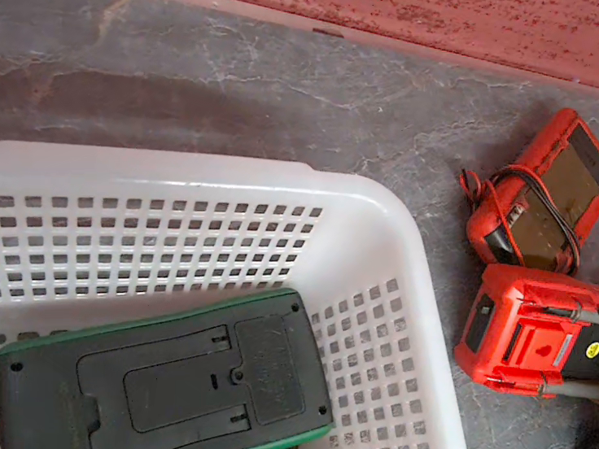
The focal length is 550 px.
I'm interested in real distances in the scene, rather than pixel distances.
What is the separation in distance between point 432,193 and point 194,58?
20.7 centimetres

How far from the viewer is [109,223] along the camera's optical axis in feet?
0.883

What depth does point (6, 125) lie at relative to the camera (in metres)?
0.342

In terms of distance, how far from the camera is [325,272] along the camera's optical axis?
1.090 ft

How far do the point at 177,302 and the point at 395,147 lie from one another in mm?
223

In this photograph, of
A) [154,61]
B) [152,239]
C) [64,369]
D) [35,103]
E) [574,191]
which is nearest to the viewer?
[64,369]

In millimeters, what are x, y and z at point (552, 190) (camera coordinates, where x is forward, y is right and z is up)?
(449, 209, 24)

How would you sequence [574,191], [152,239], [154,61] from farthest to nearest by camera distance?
1. [574,191]
2. [154,61]
3. [152,239]

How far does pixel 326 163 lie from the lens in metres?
0.422

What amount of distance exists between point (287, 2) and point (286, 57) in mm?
62

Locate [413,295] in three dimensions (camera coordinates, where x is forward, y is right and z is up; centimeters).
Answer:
(28.5, 6.1, -3.6)

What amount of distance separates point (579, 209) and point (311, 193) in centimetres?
29.1

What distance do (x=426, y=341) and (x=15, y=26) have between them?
30.9cm

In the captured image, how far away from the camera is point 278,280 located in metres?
0.342

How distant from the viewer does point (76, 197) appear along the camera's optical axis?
24.6 cm

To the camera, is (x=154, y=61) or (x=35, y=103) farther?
(x=154, y=61)

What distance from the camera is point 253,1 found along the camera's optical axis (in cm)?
47.6

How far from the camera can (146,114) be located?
1.245 ft

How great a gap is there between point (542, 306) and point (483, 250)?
0.072 meters

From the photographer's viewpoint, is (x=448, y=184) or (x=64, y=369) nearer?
(x=64, y=369)

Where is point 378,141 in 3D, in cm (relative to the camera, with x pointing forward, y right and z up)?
(45.0, 6.5, 6.0)

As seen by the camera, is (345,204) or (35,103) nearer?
(345,204)

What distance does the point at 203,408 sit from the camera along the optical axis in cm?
28.3
